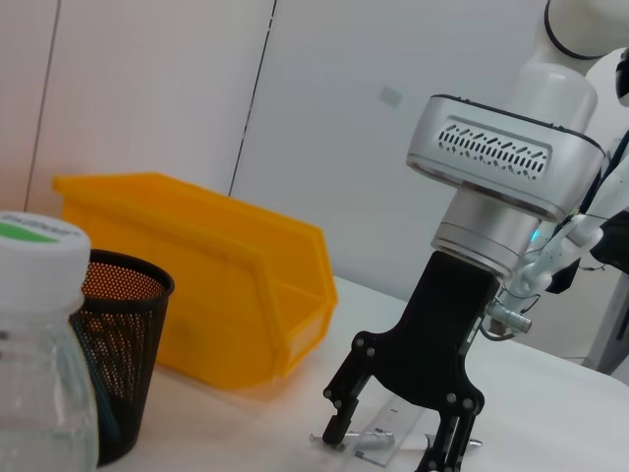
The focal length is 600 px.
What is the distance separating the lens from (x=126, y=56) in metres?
0.598

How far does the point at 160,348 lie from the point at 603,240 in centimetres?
168.1

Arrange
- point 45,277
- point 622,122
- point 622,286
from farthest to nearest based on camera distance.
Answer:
point 622,122
point 622,286
point 45,277

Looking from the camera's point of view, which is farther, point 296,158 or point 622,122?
point 622,122

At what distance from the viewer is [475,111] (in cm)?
33.2

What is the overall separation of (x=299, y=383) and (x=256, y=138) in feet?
1.590

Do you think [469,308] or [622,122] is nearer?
[469,308]

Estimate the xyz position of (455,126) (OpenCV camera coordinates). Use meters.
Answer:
(0.082, -0.063, 0.335)

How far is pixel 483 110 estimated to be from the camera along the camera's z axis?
330 millimetres

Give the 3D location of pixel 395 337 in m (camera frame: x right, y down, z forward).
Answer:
(0.053, 0.060, 0.365)

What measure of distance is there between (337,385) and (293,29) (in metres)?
0.606

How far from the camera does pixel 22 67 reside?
487 millimetres

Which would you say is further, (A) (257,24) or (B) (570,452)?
(A) (257,24)

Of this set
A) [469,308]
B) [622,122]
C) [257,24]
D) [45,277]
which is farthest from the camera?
[622,122]

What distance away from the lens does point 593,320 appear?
2.328 m

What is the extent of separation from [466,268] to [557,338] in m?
2.250

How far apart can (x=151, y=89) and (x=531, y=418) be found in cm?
50.7

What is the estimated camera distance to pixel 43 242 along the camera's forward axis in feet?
0.480

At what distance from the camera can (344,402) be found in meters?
0.395

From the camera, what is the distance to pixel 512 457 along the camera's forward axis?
47.7cm

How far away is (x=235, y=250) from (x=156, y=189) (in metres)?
0.194

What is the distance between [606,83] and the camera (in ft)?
7.472

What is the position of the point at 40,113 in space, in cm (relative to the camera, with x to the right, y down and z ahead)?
(-22.9, -10.8, 51.9)
